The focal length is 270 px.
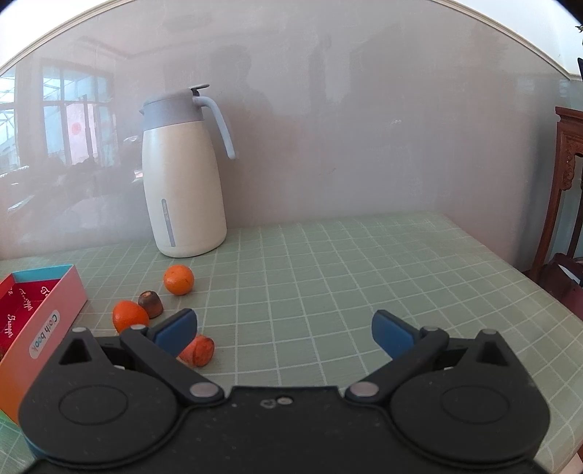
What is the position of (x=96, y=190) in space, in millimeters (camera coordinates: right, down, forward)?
(-407, -123, 477)

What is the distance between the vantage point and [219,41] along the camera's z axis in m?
0.39

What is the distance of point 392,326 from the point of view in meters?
0.10

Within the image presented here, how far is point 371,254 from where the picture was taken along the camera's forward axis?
39.4 centimetres

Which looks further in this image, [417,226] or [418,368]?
[417,226]

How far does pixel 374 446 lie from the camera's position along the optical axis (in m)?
0.04

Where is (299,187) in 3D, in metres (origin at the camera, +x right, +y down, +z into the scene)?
(0.030, -0.116, 0.523)

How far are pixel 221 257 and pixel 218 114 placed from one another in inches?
8.57

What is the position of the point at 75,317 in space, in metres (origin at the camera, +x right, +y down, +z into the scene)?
(-0.285, 0.095, 0.282)

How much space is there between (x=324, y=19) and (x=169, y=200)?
17.58 inches

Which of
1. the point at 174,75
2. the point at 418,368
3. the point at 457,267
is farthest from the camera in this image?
the point at 174,75

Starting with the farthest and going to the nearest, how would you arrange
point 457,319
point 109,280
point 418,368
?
point 109,280 > point 457,319 > point 418,368

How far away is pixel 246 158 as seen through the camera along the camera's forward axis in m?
0.49

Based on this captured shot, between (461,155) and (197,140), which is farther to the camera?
(461,155)

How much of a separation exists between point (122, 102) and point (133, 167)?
141 millimetres

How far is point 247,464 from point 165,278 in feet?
1.04

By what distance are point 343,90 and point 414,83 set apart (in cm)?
16.7

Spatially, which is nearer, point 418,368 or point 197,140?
point 418,368

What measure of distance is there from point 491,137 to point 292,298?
0.66 meters

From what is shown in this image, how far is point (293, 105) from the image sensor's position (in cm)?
45.8

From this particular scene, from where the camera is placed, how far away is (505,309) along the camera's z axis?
24.0 cm

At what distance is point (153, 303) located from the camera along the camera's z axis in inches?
11.26

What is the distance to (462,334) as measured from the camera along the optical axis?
0.23m
